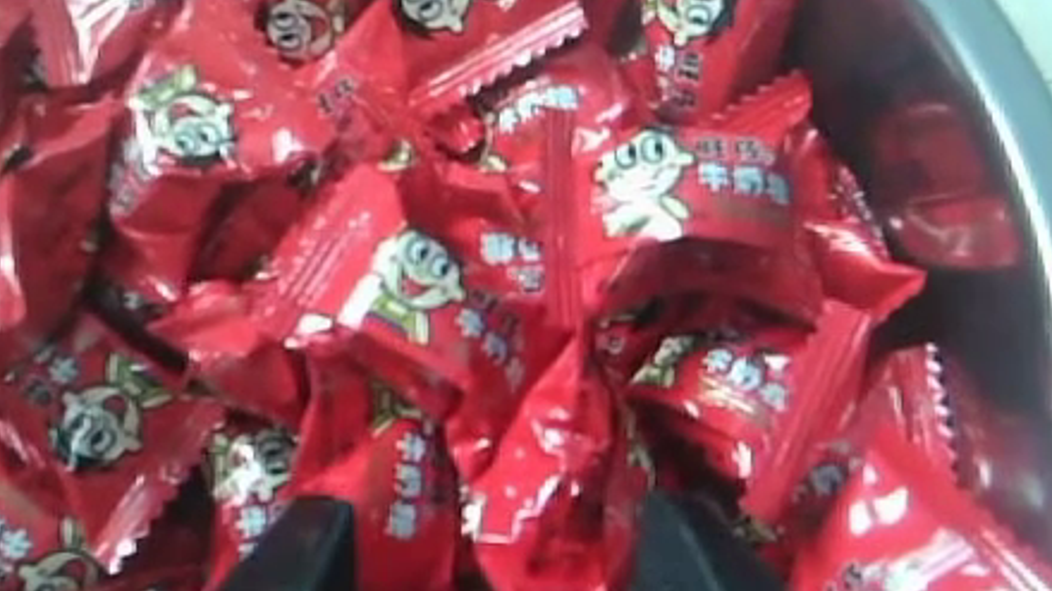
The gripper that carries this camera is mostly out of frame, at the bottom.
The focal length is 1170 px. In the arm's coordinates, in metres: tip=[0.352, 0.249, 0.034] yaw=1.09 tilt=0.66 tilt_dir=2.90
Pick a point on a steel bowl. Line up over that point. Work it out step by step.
Steel bowl: at (902, 39)
Where the gripper would land: (517, 578)
Offset right in the image: about 0.049 m
Offset up in the image: about 0.071 m
Image right, in the arm's axes = (cos(yaw), sin(yaw)) = (cos(1.09), sin(1.09)) = (0.462, 0.887)
Image up, in the arm's axes = (-sin(yaw), cos(yaw)) = (-0.887, 0.462)
Move = offset right * image right + offset up * image up = 0.049 * (0.462, 0.887) + 0.071 * (-0.887, 0.462) = (-0.040, 0.076) m
Target = tip + move = (0.352, 0.249) + (-0.040, 0.076) = (0.312, 0.325) m
Length of the move = sqrt((-0.040)^2 + 0.076^2) = 0.086 m
Lined up before the move (within 0.02 m)? 0.086 >= 0.02, so no
